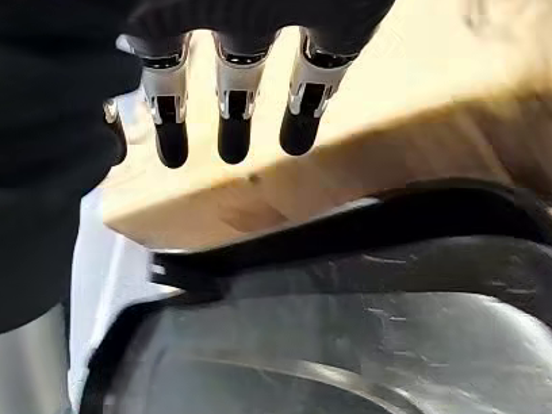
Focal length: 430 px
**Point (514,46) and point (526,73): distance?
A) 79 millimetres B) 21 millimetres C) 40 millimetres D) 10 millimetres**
D) 10 millimetres

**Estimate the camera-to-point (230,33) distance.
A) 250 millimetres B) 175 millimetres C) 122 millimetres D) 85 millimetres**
D) 85 millimetres

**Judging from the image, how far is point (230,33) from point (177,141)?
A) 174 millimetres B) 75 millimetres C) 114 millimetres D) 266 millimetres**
B) 75 millimetres

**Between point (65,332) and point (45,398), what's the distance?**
12 millimetres

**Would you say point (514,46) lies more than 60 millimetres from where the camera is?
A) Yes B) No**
A) Yes

